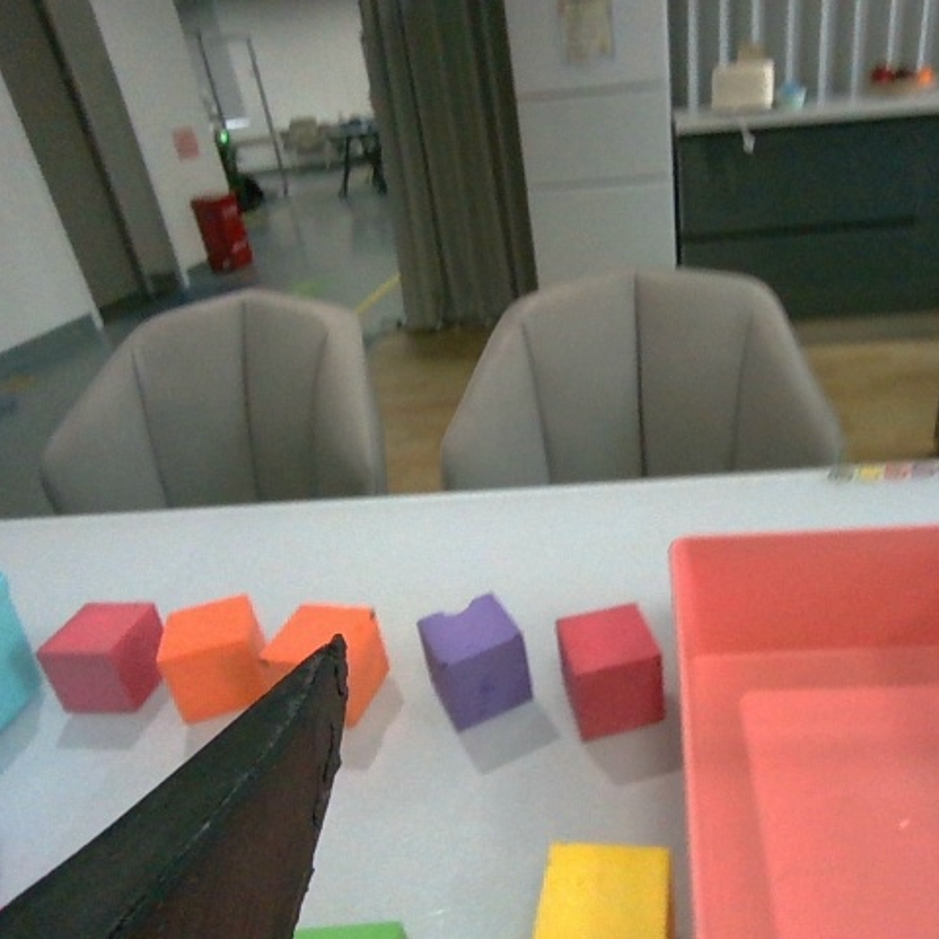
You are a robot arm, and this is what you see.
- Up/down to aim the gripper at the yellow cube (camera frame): down
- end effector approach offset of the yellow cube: 5.3 in
